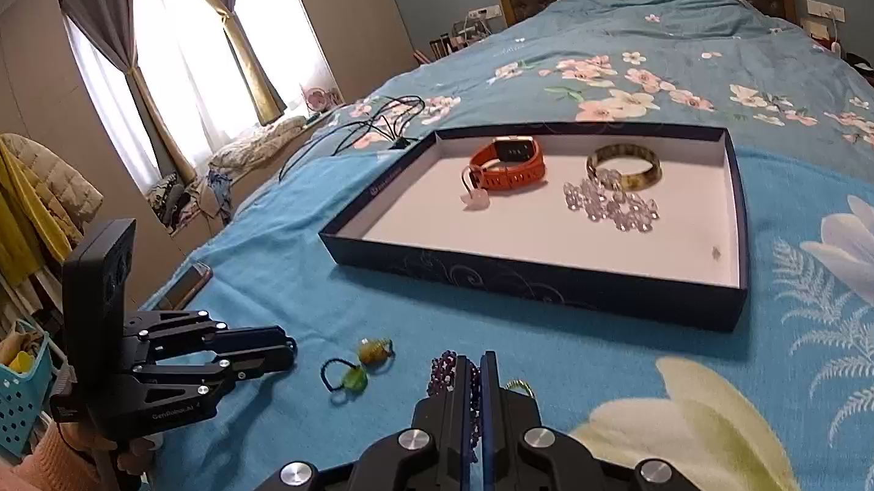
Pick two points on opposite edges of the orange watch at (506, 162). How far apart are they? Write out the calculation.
Actual span ≈ 6.5 cm
Opposite edges: (468, 169), (543, 156)
Span in the image = √((543 − 468)² + (169 − 156)²) = 76 px
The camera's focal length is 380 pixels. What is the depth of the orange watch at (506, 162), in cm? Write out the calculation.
Distance from the camera = focal length × actual span / span in the image = 380 × 6.5 / 76 = 32.5 cm
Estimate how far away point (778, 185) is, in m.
0.212
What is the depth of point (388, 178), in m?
0.349
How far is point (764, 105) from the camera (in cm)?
51.7
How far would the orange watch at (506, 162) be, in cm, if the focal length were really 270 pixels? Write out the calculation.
Distance from the camera = focal length × actual span / span in the image = 270 × 6.5 / 76 = 23.1 cm
